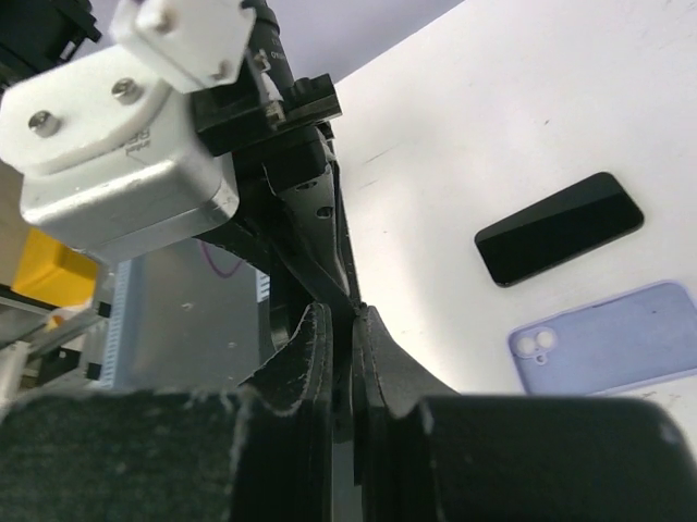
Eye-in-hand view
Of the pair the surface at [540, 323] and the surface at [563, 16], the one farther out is the surface at [563, 16].
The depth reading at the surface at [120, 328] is 30 in.
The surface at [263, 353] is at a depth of 22 in.
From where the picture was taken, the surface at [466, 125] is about 21 in away.
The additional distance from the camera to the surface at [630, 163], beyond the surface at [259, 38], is 9 in.
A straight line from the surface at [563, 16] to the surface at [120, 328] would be 33 in long.
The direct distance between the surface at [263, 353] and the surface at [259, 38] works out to 18 in.
